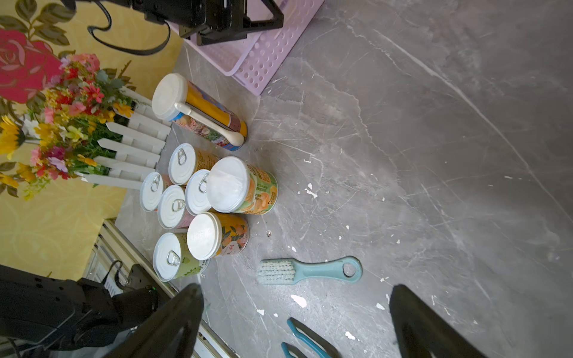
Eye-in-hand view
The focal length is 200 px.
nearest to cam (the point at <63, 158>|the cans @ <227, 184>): the cans @ <227, 184>
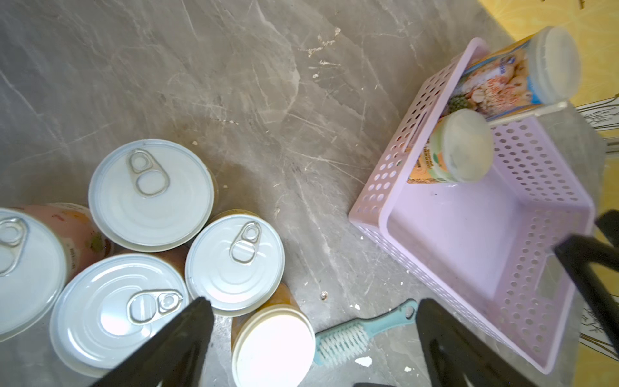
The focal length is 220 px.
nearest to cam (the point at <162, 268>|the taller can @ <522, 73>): the point at <162, 268>
